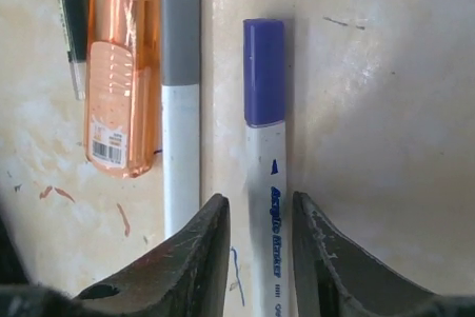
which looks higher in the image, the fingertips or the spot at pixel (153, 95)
The spot at pixel (153, 95) is higher in the image.
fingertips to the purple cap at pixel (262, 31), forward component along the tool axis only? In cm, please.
The purple cap at pixel (262, 31): 2.8 cm.
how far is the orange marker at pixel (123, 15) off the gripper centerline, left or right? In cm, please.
Just about 4.5 cm to the left.
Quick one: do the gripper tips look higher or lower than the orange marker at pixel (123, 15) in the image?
In the image, the gripper tips appear lower than the orange marker at pixel (123, 15).
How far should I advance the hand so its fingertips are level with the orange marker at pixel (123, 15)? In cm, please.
Roughly 4.6 cm.
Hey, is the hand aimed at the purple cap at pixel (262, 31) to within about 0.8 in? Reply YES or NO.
NO
